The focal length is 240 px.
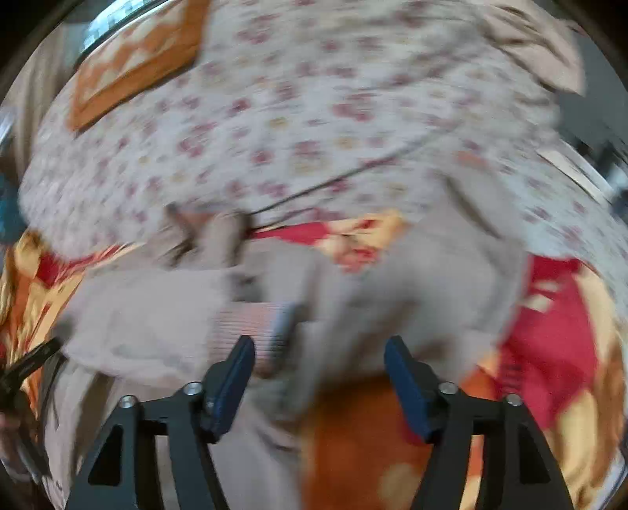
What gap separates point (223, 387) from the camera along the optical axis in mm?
75

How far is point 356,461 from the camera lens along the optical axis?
127 millimetres

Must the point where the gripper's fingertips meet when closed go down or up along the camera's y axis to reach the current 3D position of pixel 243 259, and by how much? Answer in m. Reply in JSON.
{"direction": "up", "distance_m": 0.057}

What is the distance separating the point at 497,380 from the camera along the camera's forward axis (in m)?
0.16

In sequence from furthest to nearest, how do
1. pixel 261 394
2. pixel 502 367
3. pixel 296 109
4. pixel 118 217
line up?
pixel 118 217 > pixel 296 109 > pixel 502 367 > pixel 261 394

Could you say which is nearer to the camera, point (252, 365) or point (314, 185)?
point (252, 365)

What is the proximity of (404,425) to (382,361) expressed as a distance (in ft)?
0.17

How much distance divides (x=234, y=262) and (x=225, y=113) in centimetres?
24.2

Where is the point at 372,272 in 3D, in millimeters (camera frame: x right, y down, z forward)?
(49, -4, 207)

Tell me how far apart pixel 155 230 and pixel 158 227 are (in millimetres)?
44

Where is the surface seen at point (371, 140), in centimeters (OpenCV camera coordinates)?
(7.8, -19.2, 29.5)

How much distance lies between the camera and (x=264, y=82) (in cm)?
28.2

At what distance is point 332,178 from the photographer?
31.4 centimetres

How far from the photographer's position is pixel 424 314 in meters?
0.19

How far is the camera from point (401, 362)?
0.301ft

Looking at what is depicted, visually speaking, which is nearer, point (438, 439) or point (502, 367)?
point (438, 439)

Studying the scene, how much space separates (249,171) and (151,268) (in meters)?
0.20

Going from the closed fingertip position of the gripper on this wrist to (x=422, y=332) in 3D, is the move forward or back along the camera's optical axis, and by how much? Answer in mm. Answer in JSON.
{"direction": "forward", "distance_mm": 53}

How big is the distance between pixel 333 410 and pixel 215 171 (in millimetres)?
341

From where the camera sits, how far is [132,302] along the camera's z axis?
0.24 metres

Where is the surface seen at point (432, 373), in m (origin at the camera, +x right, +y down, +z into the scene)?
(0.046, 0.038, 0.082)

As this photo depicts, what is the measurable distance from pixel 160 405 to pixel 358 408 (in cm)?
13.8

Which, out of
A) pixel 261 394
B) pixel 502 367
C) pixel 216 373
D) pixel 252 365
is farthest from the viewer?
pixel 502 367

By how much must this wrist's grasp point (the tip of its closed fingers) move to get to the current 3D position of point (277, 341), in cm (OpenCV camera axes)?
(-2.6, 0.6, 2.6)

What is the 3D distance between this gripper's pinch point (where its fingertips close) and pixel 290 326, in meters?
0.04

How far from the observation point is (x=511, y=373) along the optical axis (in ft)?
0.48

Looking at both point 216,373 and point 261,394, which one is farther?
point 261,394
